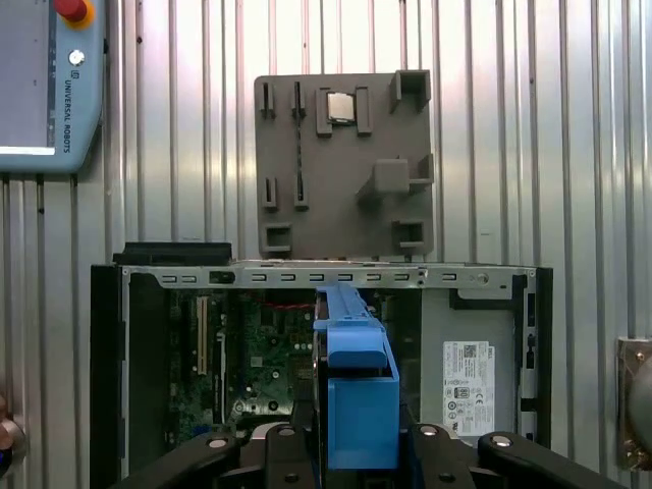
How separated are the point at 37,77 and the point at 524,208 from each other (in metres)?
0.585

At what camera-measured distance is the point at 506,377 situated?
0.329m

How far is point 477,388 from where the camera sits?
32.9cm

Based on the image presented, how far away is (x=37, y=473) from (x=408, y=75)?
63.4 centimetres

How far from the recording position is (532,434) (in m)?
0.321

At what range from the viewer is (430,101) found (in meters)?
0.492

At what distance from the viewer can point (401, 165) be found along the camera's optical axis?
34.2cm

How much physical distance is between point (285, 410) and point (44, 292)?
0.320 metres

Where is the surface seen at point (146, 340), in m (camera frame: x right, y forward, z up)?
(-0.162, 0.367, -0.084)

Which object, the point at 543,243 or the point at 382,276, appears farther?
the point at 543,243

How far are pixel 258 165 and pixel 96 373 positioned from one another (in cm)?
27.7

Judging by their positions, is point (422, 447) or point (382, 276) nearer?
point (422, 447)

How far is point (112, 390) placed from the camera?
30.8cm

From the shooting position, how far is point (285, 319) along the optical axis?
466 millimetres

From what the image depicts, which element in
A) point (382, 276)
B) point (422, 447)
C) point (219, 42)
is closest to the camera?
point (422, 447)

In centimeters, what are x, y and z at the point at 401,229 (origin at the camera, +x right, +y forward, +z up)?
(9.0, 46.6, 2.2)

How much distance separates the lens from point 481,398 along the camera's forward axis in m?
0.329

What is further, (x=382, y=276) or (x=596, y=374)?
(x=596, y=374)

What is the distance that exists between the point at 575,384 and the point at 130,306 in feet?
1.674

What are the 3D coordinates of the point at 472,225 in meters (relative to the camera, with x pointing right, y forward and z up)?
(0.181, 0.492, 0.029)

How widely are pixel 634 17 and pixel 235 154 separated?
0.523 meters

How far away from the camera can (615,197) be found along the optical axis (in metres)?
0.497

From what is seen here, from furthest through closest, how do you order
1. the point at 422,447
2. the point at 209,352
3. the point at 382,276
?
the point at 209,352 → the point at 382,276 → the point at 422,447
